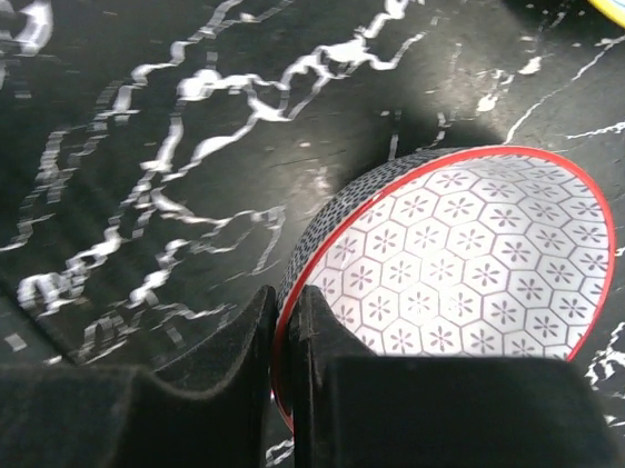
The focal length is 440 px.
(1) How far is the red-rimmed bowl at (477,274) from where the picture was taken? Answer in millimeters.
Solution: 167 millimeters.
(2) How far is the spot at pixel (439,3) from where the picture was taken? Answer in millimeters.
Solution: 180 millimeters.
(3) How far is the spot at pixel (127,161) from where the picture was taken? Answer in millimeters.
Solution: 229 millimeters.
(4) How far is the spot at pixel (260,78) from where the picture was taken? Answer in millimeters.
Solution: 203 millimeters.
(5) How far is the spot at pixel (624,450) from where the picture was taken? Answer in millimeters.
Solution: 30 millimeters.
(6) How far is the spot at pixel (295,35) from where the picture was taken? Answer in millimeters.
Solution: 194 millimeters.
